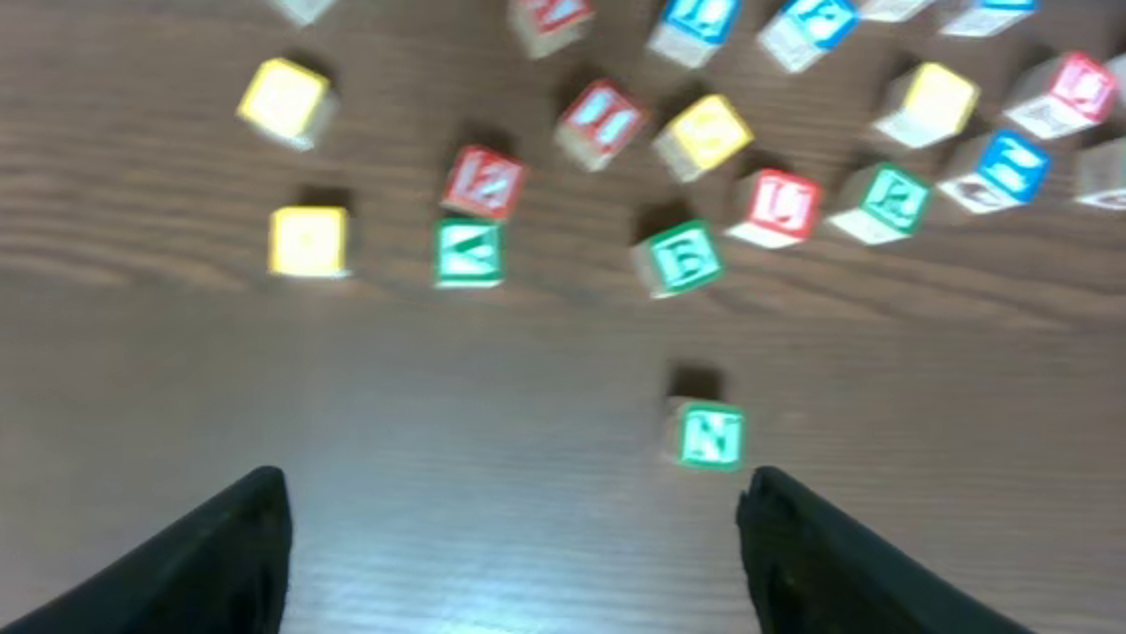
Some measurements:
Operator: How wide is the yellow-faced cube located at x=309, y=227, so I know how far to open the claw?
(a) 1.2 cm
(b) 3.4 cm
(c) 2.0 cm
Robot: b
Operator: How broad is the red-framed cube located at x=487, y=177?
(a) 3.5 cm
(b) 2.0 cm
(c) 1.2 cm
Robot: a
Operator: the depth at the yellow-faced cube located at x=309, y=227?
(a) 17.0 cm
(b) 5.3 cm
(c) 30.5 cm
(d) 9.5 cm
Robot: c
